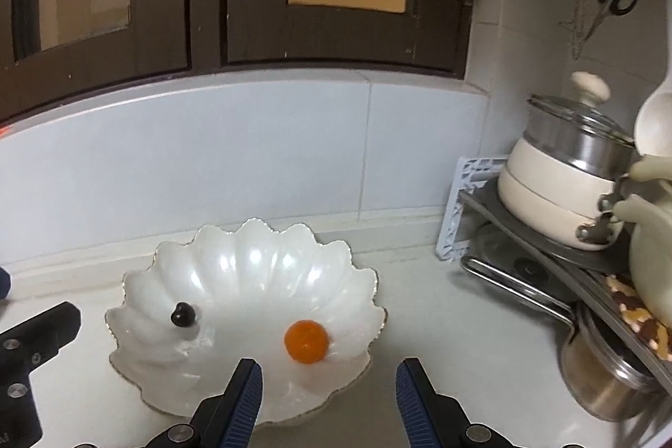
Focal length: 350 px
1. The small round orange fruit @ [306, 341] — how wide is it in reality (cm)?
4.5 cm
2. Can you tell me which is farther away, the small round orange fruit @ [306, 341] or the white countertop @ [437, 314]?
the white countertop
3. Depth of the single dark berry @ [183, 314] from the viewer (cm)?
36.9 cm
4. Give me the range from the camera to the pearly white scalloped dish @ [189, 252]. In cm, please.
41.3 cm
